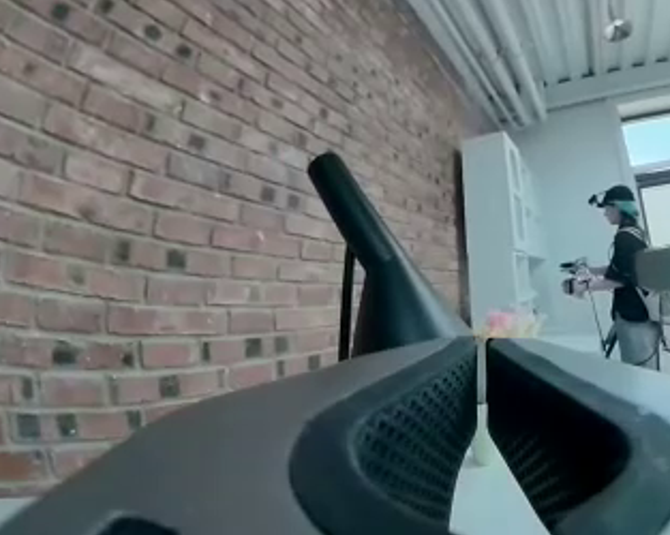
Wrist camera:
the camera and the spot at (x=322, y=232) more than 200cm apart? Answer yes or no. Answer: no
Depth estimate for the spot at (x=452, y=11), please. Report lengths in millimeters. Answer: 1353mm.
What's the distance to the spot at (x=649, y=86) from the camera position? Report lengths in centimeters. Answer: Its depth is about 154.5cm.
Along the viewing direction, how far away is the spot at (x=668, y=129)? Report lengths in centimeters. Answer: Looks like 166.4cm.
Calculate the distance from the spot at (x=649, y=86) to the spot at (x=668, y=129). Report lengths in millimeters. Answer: Straight line: 503mm.
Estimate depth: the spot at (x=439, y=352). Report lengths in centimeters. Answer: Looks like 10.3cm.
